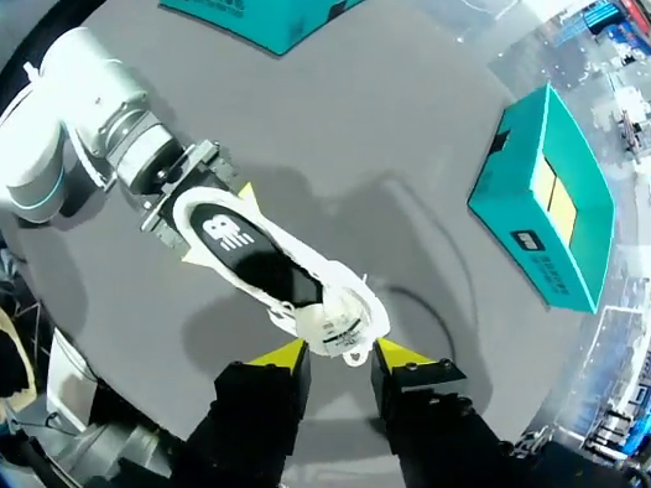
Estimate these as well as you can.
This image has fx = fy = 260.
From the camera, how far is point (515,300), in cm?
Roughly 42.2 centimeters
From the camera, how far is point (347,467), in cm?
Roughly 35.5 centimeters
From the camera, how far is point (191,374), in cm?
Roughly 31.7 centimeters
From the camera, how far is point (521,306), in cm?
Roughly 42.5 centimeters
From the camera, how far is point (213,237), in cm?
Roughly 28.7 centimeters
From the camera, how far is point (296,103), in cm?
Roughly 35.2 centimeters
